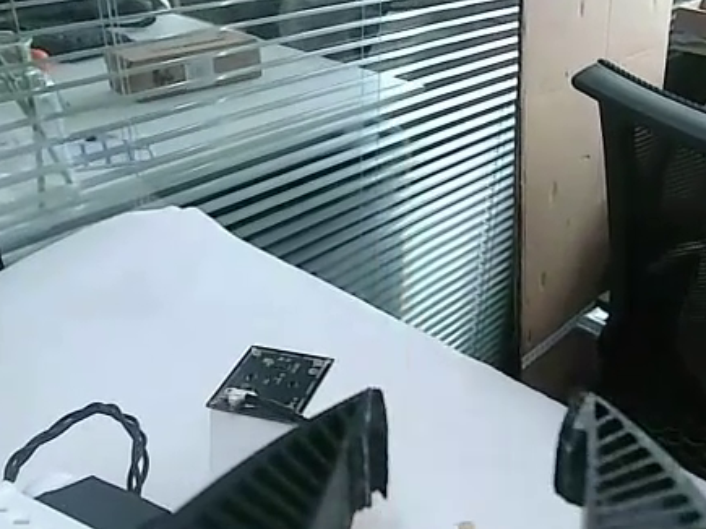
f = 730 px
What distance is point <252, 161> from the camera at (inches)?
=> About 32.4 in from the camera.
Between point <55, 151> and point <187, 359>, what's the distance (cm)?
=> ~26.0 cm
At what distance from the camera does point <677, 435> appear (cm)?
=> The depth is 63.5 cm.
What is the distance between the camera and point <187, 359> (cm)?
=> Roughly 52.9 cm.
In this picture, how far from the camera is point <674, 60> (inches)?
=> Somewhere near 51.5 in.
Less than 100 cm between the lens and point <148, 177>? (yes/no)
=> Yes.
